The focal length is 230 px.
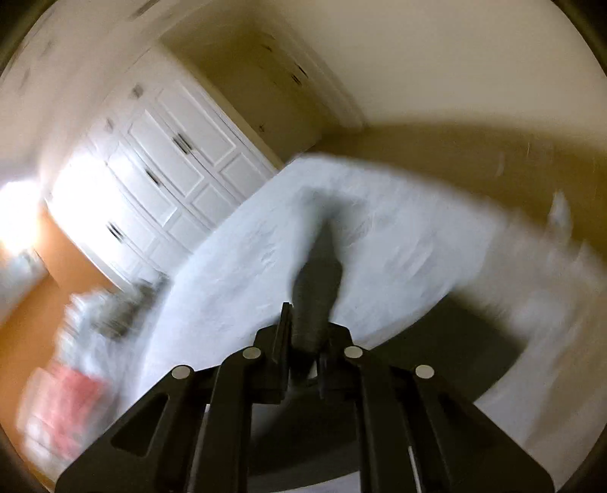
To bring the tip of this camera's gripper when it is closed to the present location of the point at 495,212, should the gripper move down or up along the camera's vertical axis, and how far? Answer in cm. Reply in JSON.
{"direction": "up", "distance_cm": 8.3}

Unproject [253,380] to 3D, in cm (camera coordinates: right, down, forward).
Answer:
(-1.7, 4.6, 7.0)

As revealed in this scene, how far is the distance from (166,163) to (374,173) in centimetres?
207.0

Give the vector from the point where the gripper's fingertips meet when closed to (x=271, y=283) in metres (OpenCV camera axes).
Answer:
(-0.069, 0.043, 0.372)

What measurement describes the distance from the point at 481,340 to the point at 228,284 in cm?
65.6

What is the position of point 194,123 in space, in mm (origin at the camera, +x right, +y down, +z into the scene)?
(-987, -1133, 1762)

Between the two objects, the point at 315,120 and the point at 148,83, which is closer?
the point at 148,83

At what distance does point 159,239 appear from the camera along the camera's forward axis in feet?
7.04

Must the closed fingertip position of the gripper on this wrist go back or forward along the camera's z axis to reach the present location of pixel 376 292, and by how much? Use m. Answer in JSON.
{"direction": "forward", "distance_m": 0.161}

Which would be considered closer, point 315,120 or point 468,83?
point 468,83

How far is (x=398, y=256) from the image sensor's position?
30.7cm

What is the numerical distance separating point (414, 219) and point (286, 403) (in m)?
0.31

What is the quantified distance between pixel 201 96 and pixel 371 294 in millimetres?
2230

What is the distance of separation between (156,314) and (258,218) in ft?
2.83

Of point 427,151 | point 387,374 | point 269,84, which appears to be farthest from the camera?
point 269,84

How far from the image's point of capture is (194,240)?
88.08 inches

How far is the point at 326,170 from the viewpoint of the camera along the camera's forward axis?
805 mm

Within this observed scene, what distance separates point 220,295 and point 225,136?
174.4cm

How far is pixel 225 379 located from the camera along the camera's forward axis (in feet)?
0.21

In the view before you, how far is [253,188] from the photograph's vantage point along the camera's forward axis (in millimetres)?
2151

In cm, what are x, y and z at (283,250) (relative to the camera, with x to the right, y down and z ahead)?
(-4.6, 0.7, 57.8)

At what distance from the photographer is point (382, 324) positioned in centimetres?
25.1

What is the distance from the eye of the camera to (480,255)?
21.3 centimetres

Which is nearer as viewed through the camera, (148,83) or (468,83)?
(468,83)

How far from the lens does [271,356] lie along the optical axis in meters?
0.08

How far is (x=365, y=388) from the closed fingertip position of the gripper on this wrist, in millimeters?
72

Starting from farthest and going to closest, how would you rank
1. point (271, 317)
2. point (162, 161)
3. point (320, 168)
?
point (162, 161) > point (320, 168) > point (271, 317)
